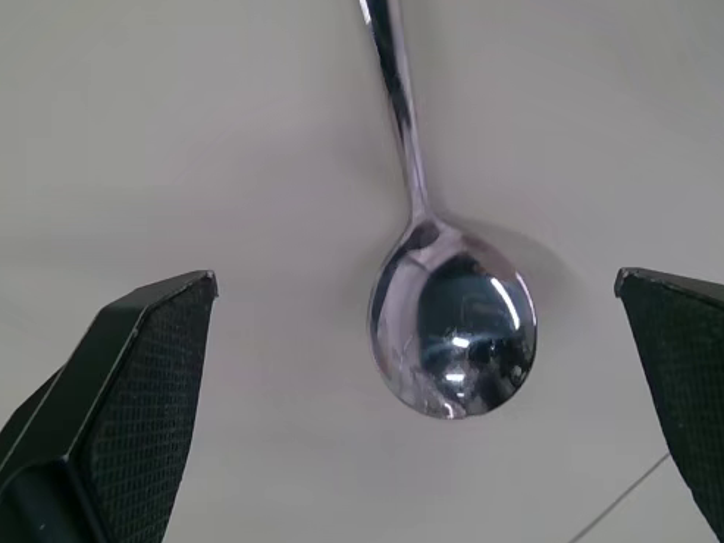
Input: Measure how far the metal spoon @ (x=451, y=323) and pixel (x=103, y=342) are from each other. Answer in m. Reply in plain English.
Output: The metal spoon @ (x=451, y=323) and pixel (x=103, y=342) are 0.091 meters apart.
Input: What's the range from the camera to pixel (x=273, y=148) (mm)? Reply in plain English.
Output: Measured from the camera, pixel (x=273, y=148) is 127 millimeters away.
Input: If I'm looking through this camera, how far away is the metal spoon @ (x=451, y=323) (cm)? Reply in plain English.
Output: Along the camera's viewing axis, the metal spoon @ (x=451, y=323) is 14.2 centimeters out.
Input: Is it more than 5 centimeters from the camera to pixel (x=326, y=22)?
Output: yep
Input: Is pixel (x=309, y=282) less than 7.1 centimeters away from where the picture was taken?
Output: nope
